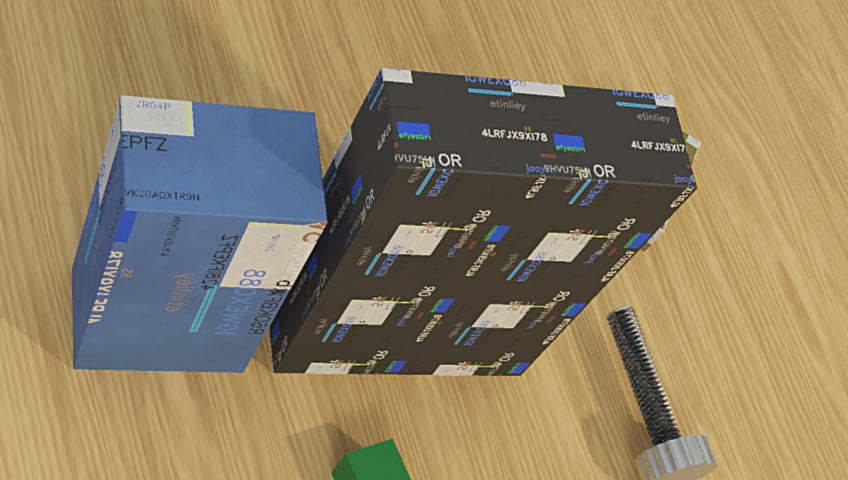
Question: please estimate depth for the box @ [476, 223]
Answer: Roughly 72cm.

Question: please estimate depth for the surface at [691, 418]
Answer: Roughly 94cm.

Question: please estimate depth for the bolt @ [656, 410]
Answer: Roughly 89cm.

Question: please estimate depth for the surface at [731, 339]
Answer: Roughly 98cm.

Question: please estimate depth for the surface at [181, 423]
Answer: Roughly 82cm.

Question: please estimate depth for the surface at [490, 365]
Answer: Roughly 89cm.

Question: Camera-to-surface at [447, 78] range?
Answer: Estimated at 70cm.

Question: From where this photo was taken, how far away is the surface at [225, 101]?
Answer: Depth: 94cm.

